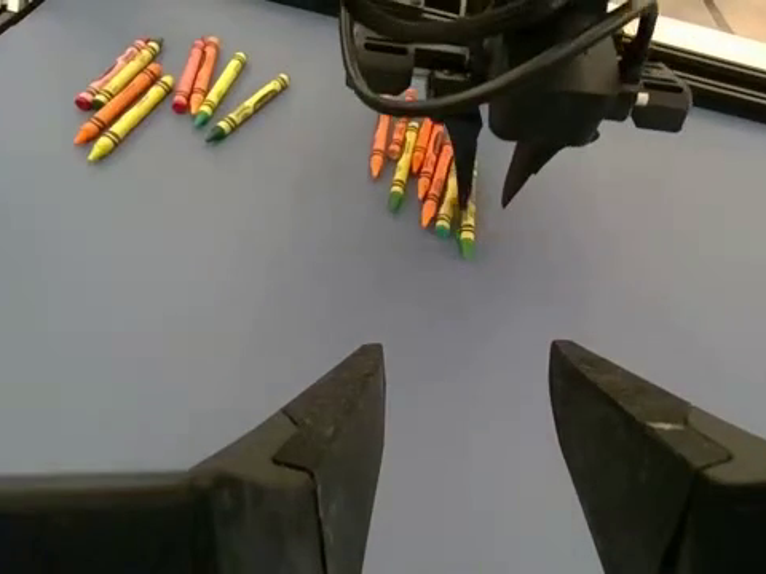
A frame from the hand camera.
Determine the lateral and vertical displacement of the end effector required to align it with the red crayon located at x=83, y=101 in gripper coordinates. left by 22 cm; up by 5 cm
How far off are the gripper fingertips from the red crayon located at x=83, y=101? about 34 cm
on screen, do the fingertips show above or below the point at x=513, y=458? above
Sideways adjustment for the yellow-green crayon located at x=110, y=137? left by 20 cm
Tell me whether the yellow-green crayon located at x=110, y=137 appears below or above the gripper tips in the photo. above
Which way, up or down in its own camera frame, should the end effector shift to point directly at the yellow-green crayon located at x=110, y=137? up
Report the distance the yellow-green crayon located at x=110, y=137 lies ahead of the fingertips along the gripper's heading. about 23 cm
